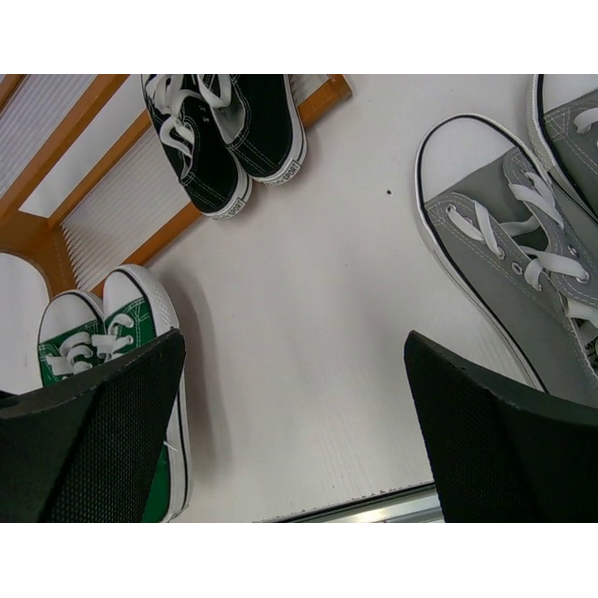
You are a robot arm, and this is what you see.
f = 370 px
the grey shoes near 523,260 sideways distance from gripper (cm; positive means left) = -13.9
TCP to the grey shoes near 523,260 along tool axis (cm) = 7.8
